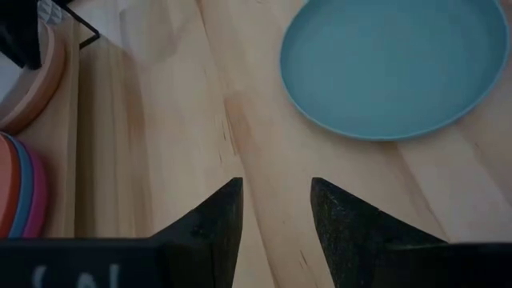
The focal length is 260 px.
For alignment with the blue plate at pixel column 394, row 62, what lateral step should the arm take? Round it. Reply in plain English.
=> 12 centimetres right to line up with the blue plate at pixel column 394, row 62.
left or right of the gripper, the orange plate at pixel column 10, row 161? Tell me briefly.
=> From what I can see, left.
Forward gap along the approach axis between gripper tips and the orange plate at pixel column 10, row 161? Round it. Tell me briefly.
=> Approx. 13 centimetres.
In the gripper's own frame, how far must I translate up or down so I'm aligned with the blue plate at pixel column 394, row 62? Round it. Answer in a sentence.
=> The up/down move of the end effector in its own frame that lines it up with the blue plate at pixel column 394, row 62 is 5 centimetres up.
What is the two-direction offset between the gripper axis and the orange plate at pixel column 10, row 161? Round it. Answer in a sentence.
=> The alignment correction needed for the orange plate at pixel column 10, row 161 in gripper coordinates is 25 centimetres left and 4 centimetres down.
